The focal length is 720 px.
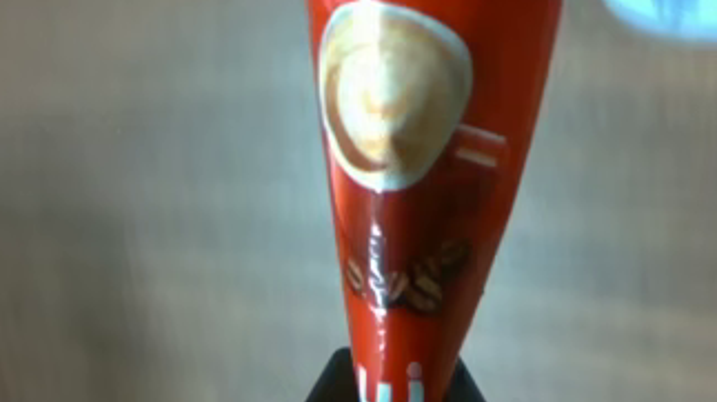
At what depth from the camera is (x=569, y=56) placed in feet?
0.620

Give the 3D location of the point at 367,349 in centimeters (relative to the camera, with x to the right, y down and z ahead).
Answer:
(0.1, 1.3, 6.7)

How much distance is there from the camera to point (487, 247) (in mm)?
64

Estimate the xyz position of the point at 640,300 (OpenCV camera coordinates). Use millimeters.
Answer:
(70, 24, 178)

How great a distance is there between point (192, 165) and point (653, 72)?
0.162 metres

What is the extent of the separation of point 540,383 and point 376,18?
15.5cm

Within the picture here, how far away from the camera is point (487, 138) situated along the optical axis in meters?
0.060

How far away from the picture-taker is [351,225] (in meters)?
0.064

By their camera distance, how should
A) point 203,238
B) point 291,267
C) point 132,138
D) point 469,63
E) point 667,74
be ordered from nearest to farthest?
point 469,63, point 667,74, point 291,267, point 203,238, point 132,138

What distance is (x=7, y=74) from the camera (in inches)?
13.09

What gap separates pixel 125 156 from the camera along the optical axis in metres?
0.285

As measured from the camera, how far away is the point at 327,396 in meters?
0.081

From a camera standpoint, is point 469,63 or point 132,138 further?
point 132,138

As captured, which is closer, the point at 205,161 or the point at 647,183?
the point at 647,183

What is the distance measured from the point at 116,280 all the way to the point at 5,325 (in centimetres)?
7.2

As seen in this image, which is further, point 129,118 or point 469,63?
point 129,118

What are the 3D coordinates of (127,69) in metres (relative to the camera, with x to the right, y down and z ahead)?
(-0.091, -0.052, 0.287)

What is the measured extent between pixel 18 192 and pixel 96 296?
0.069 m

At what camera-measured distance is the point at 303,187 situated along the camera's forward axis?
0.777 feet

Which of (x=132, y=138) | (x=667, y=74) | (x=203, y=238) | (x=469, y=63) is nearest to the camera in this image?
(x=469, y=63)

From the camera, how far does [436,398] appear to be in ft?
0.223

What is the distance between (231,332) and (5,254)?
13.4 centimetres

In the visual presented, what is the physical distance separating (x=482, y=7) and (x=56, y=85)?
29.3 centimetres
